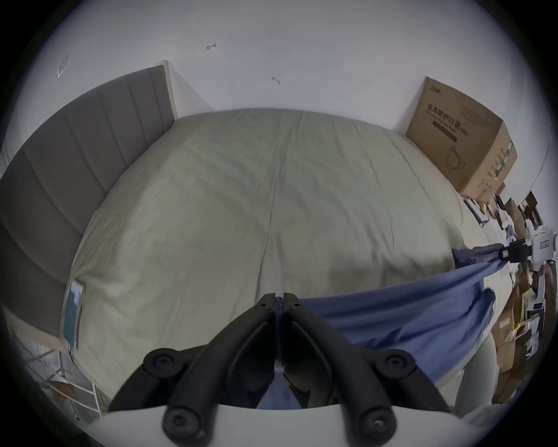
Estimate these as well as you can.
<question>How far into the scene is the point at [214, 205], counting from the camera? A rough figure will do.</question>
<answer>~12in</answer>
<question>the depth at the point at [343, 232]? A rough figure will do.</question>
<answer>~11in</answer>
<question>Give me the range from the camera to the point at [271, 193]. A rough figure will do.</question>
<answer>~13in</answer>
<question>what is distance of the point at [415, 166] to the camera
A rough figure will do.</question>
<answer>~20in</answer>
<question>Using depth, how far is the point at [214, 205] from the point at [271, 193]? A rough figure will do.</question>
<answer>~5in</answer>
<question>Could you tell me how far apart the point at [343, 232] and the point at [415, 166] really are? A rough figure will do.</question>
<answer>~23in</answer>
<question>I need to know which of the point at [210, 262] and the point at [154, 110] is farther from the camera.</question>
<answer>the point at [154, 110]</answer>
